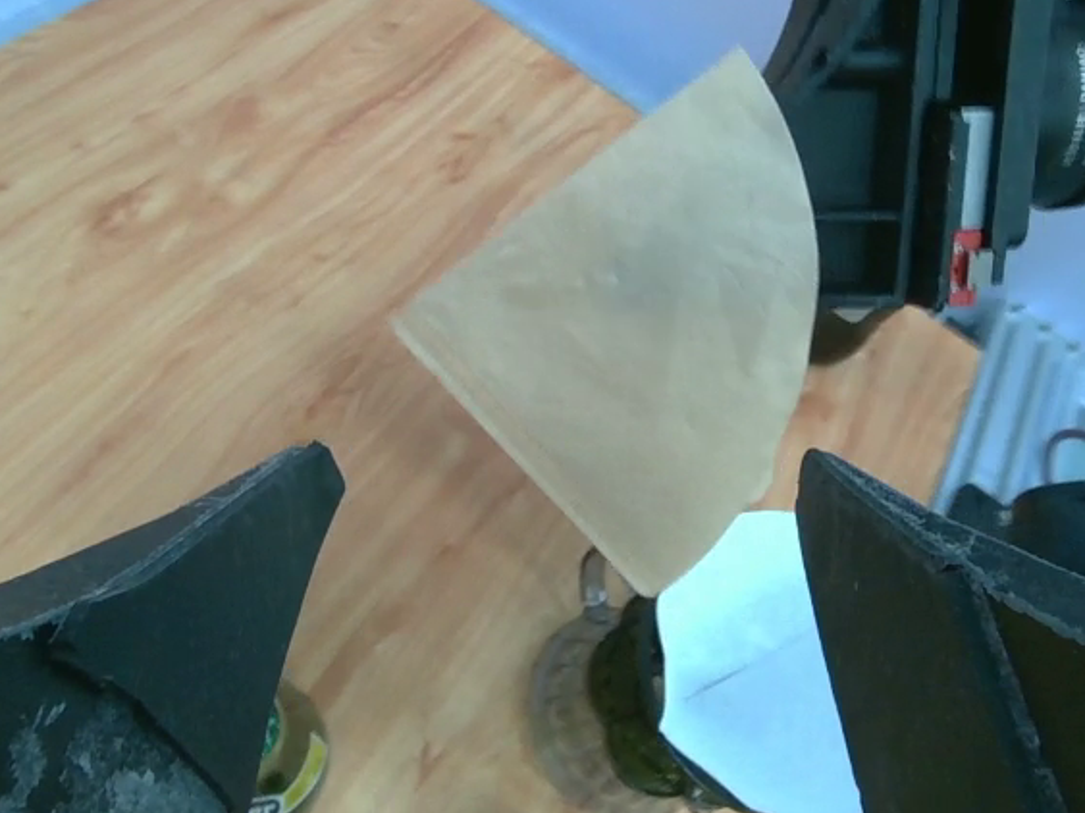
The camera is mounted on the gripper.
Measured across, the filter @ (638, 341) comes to 103 mm.
